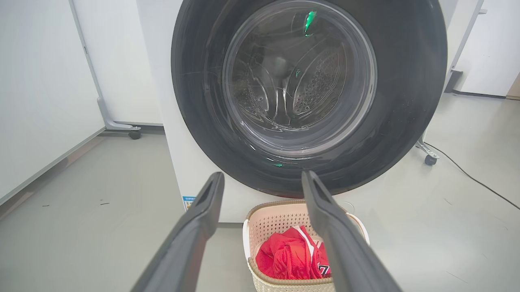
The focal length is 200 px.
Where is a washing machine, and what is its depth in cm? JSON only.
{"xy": [298, 81], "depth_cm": 43.0}
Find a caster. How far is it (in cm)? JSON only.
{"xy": [134, 134], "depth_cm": 105.2}
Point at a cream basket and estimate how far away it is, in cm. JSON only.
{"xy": [271, 217], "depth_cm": 53.1}
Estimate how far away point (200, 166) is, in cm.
49.0
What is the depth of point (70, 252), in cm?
50.5
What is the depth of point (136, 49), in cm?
77.2
